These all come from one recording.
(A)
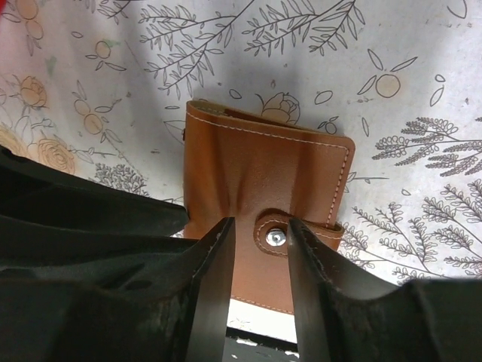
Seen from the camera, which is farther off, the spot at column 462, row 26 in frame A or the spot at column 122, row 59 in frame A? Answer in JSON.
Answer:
{"estimate": "spot at column 122, row 59 in frame A"}
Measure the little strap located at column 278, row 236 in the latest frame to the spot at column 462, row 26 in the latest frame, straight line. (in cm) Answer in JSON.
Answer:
{"estimate_cm": 11.2}
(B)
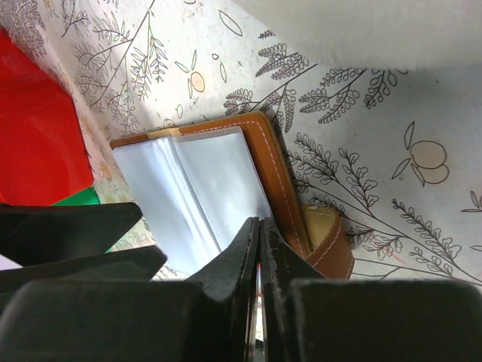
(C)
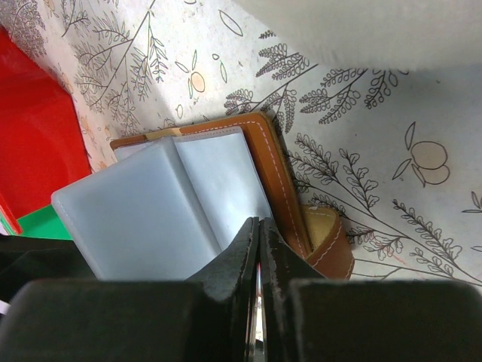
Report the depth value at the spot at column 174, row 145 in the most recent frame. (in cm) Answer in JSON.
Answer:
{"estimate_cm": 17.0}
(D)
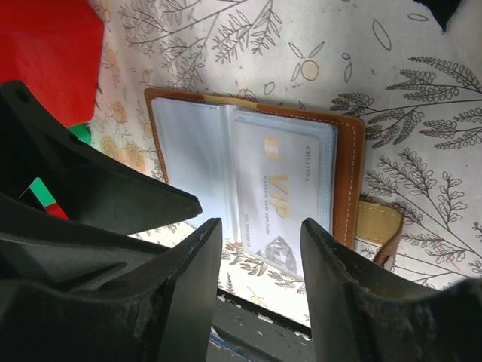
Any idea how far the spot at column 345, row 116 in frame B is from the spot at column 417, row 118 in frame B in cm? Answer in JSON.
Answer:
{"estimate_cm": 2.2}
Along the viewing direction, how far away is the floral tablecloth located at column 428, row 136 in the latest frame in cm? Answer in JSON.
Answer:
{"estimate_cm": 12.4}
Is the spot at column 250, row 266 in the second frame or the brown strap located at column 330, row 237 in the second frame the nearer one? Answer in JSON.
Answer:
{"estimate": "spot at column 250, row 266 in the second frame"}
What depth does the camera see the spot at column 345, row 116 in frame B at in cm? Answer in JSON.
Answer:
{"estimate_cm": 10.1}
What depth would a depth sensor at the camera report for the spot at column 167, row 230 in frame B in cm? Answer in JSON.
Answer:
{"estimate_cm": 22.4}
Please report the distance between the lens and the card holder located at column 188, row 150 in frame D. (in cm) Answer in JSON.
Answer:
{"estimate_cm": 21.2}
